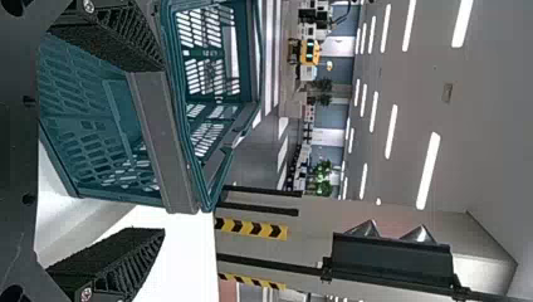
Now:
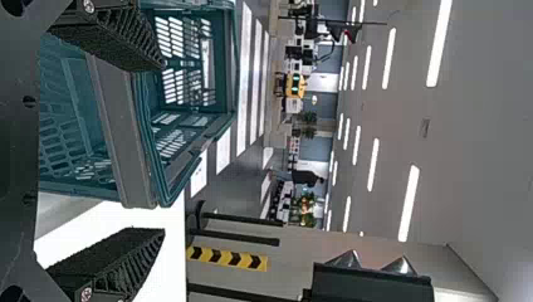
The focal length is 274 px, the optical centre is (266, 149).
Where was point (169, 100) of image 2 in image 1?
[192, 90]
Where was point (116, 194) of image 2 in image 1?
[160, 202]
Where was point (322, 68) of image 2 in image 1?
[337, 31]
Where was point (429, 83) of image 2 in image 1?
[454, 43]
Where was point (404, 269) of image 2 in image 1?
[422, 238]
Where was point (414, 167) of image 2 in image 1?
[434, 135]
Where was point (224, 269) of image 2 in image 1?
[246, 239]
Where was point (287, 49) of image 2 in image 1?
[300, 13]
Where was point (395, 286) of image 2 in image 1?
[415, 254]
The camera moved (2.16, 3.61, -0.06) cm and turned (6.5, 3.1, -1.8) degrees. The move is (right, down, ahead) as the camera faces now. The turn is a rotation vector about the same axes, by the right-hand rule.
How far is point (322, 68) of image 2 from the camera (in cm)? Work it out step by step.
Match in image 1: (337, 31)
Lens distortion: small
Without the rotation = (337, 31) rotated by (-6.5, -3.1, 1.8) degrees = (322, 69)
Parallax in y = 69 − 68 = 1 px, too small to triangulate
Depth by eye ≈ 1087.9 cm
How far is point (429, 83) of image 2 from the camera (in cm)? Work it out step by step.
Match in image 1: (454, 43)
Lens distortion: small
Without the rotation = (454, 43) rotated by (-6.5, -3.1, 1.8) degrees = (430, 86)
Parallax in y = 86 − 83 = 3 px, too small to triangulate
Depth by eye ≈ 373.2 cm
